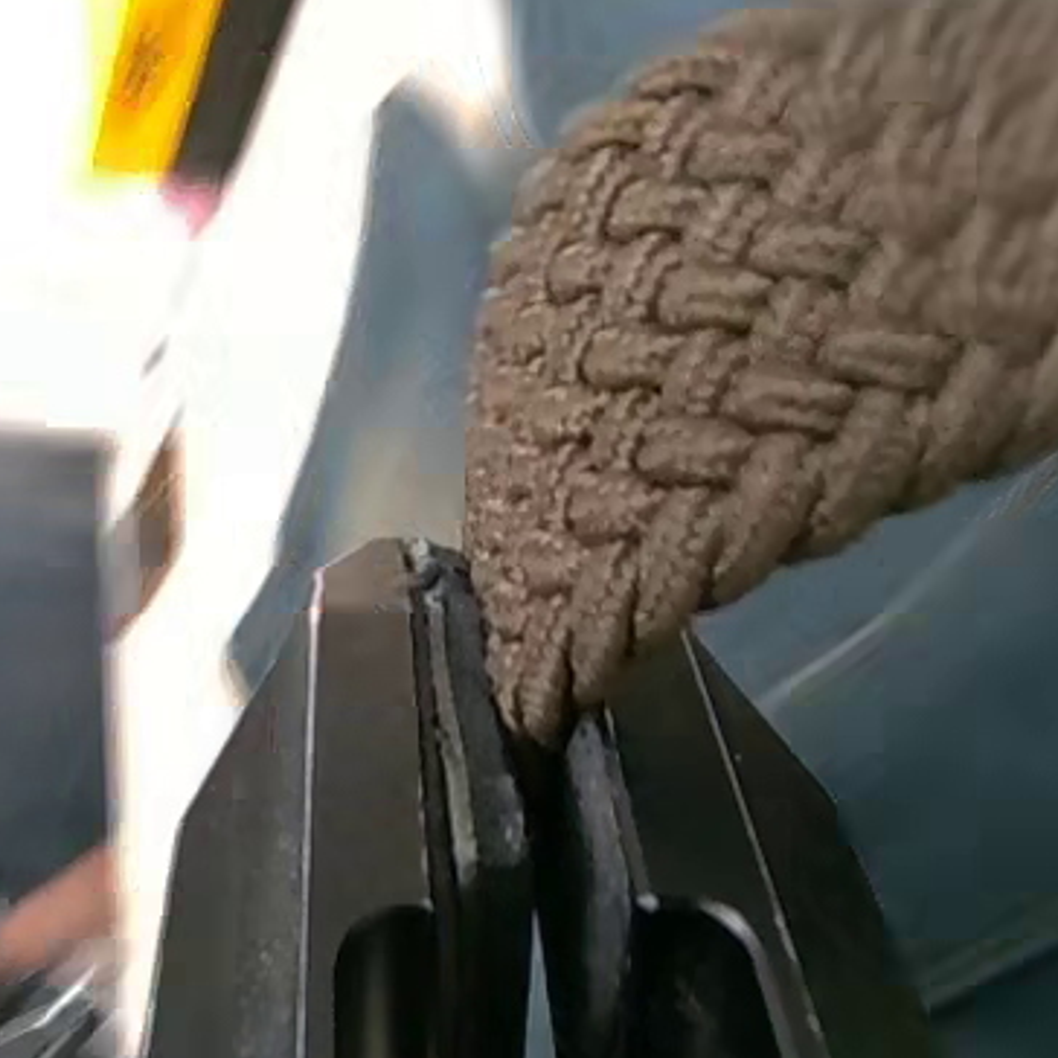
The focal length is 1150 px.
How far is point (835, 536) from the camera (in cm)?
6.0
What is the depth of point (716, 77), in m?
0.06
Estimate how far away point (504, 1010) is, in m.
0.06
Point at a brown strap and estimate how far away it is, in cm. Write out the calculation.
Position in the image: (946, 225)
Edge pixels: (785, 10), (995, 473)
Apparent span = sqrt((995 - 785)^2 + (473 - 10)^2) = 508 px
True span: about 2.8 cm
Distance from the camera = focal length * true span / apparent span = 1150 * 2.8 / 508 = 6.3 cm
